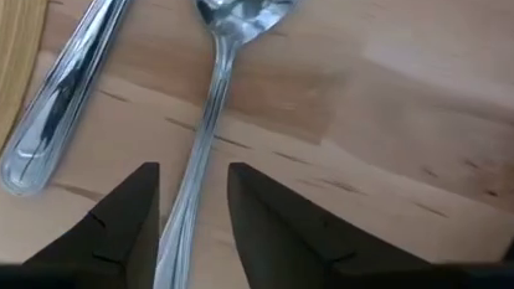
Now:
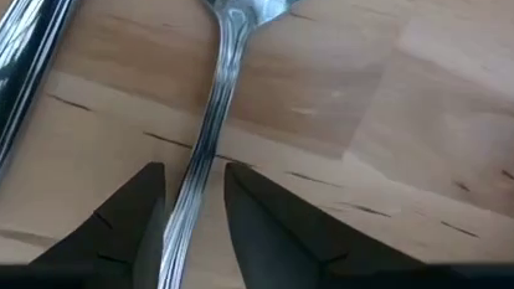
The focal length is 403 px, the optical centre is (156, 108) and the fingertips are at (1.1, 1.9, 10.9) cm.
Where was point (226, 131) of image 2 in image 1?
[222, 119]
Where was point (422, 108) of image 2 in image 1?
[388, 107]
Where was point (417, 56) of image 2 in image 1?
[381, 65]
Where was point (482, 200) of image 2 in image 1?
[449, 185]
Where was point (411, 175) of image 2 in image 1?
[383, 161]
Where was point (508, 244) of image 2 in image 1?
[475, 225]
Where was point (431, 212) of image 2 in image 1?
[404, 193]
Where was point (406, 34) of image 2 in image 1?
[368, 47]
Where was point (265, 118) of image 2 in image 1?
[253, 110]
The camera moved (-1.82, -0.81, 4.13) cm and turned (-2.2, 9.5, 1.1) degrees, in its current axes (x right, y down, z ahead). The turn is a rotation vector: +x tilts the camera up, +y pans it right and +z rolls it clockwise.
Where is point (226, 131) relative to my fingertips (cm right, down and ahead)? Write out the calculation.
Same point in image 1: (222, 119)
Lens distortion: small
With the camera's turn undone = (222, 119) rotated by (2.2, -9.5, -1.1) degrees = (155, 103)
Parallax in x = 155 - 226 = -71 px
Pixels from centre = 155 - 156 = -1 px
Depth = (focal length × move right - pixels from centre × move ahead) / parallax = (403 × (-1.82) - (-1) × 4.13) / (-71) = (-733.46 - (-4.13)) / (-71) = -729.33 / (-71) = 10.3 cm
Right of the camera = (x - centre x) × depth / focal length = (226 - 156) × 10.3 / 403 = 1.8 cm
Down from the camera = (y - centre y) × depth / focal length = (131 - 108) × 10.3 / 403 = 0.6 cm
From the fingertips = (right, down, depth) - fingertips = (1.8, 0.6, 10.3) - (1.1, 1.9, 10.9) = (0.7, -1.3, -0.6) cm
Between the fingers? maybe
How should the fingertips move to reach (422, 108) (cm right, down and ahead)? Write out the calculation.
Same point in image 1: (388, 107)
Lens distortion: small
With the camera's turn undone = (388, 107) rotated by (2.2, -9.5, -1.1) degrees = (306, 89)
Parallax in x = 306 - 422 = -116 px
Pixels from centre = 306 - 156 = 150 px
Depth = (focal length × move right - pixels from centre × move ahead) / parallax = (403 × (-1.82) - 150 × 4.13) / (-116) = (-733.46 - 619.5) / (-116) = -1352.96 / (-116) = 11.7 cm
Right of the camera = (x - centre x) × depth / focal length = (422 - 156) × 11.7 / 403 = 7.7 cm
Down from the camera = (y - centre y) × depth / focal length = (108 - 108) × 11.7 / 403 = 0.0 cm
From the fingertips = (right, down, depth) - fingertips = (7.7, 0.0, 11.7) - (1.1, 1.9, 10.9) = (6.6, -1.9, 0.8) cm
Between the fingers? no
